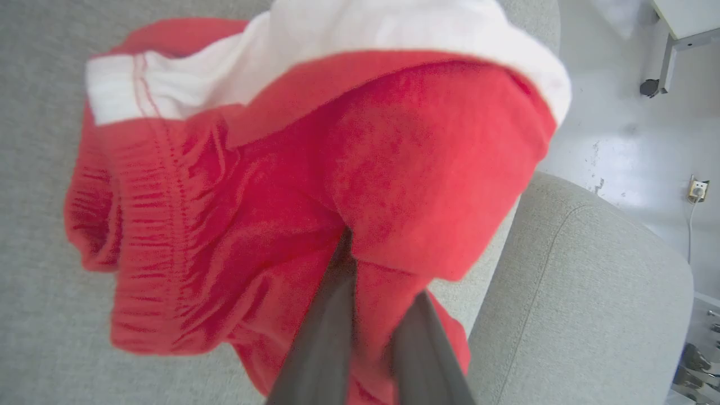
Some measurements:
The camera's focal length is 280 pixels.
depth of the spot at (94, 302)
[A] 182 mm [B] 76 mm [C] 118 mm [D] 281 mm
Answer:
[C]
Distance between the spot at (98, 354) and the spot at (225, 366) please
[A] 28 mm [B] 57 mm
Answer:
[B]
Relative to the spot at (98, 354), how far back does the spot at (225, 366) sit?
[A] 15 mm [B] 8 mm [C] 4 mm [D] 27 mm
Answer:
[D]
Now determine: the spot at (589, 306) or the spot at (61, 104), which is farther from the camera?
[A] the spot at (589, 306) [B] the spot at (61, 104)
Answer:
[A]
